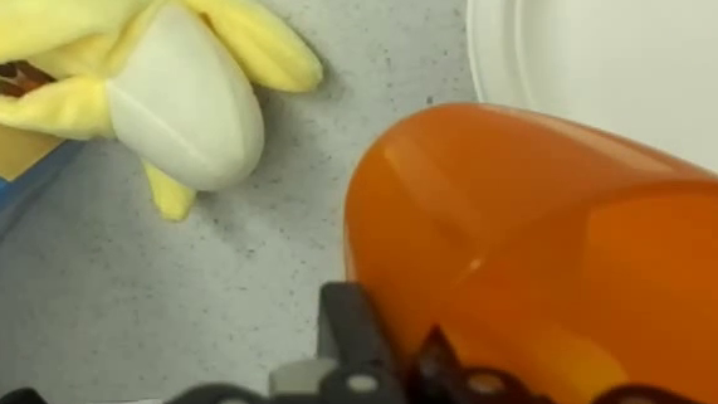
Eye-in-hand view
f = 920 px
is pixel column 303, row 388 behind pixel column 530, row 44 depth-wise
nope
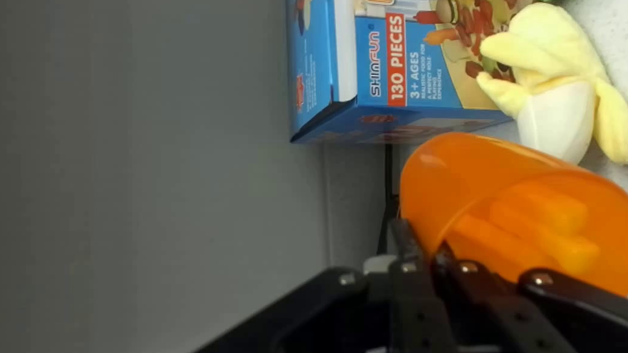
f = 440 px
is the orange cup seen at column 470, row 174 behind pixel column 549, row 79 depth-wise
nope
